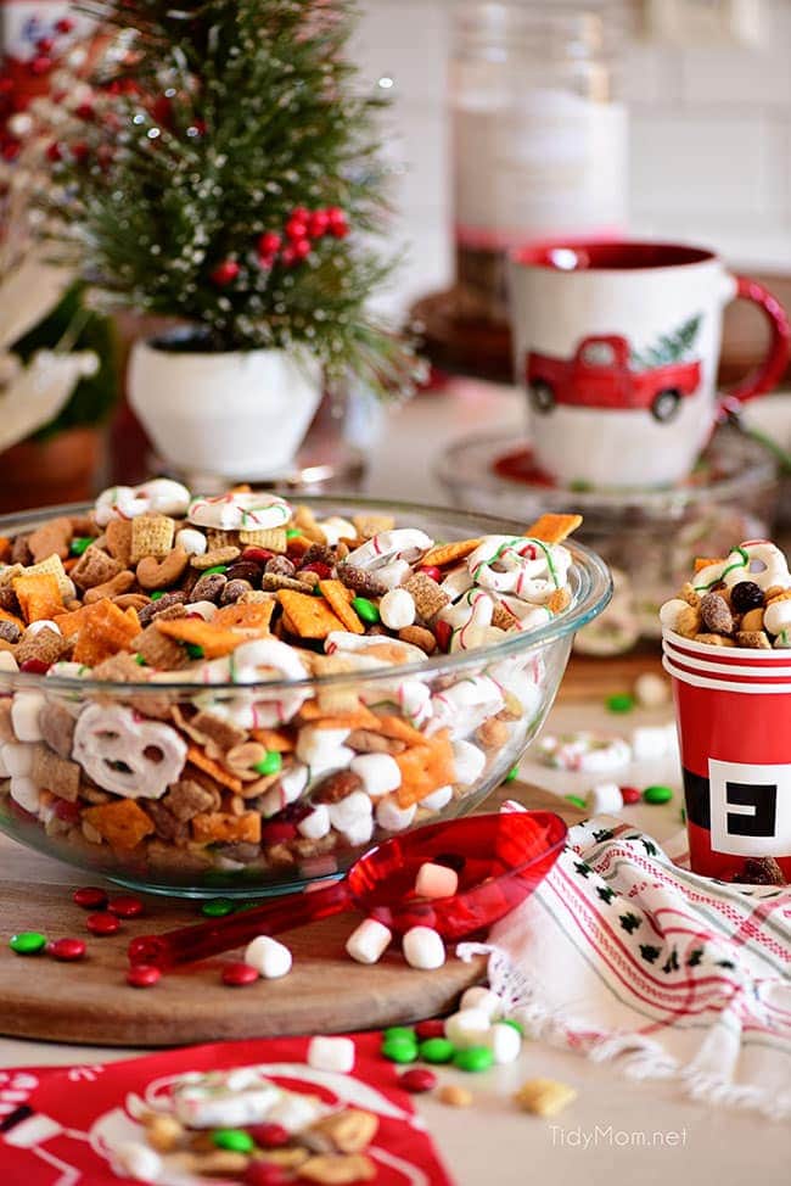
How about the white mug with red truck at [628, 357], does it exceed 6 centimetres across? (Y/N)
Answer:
Y
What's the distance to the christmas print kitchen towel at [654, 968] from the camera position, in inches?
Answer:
about 32.7 inches
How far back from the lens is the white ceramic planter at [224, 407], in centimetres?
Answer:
about 110.6 centimetres
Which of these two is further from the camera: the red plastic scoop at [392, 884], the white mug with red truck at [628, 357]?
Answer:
the white mug with red truck
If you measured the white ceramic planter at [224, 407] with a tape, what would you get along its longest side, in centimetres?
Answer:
about 8.4 centimetres
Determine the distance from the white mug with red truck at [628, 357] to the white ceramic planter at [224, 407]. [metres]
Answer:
about 0.184 metres
